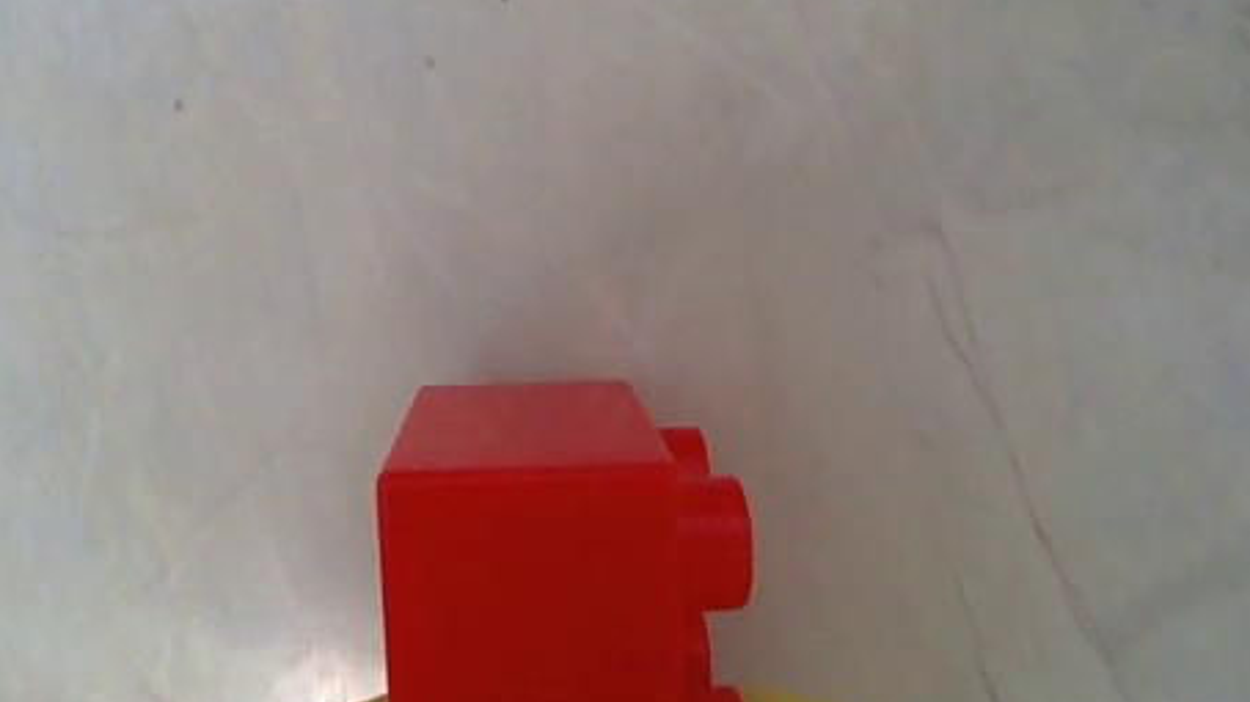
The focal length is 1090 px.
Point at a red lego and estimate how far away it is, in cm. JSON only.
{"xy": [563, 535], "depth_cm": 6.9}
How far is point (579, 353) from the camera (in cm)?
10.3
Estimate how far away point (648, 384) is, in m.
0.102
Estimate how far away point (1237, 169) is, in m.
0.091
